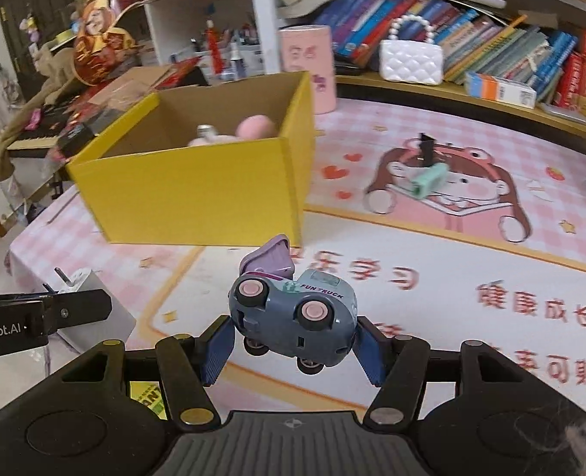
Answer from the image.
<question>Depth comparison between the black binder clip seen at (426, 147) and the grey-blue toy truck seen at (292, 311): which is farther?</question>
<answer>black binder clip</answer>
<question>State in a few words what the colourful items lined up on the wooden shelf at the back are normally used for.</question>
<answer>Reading</answer>
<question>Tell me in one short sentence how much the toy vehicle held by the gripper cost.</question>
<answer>I can't tell its price from the photo.</answer>
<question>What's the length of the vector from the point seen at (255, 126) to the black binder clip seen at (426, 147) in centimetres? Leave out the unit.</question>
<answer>22.1</answer>
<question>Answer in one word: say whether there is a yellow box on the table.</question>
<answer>Yes</answer>
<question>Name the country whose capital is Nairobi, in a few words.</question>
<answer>Kenya</answer>
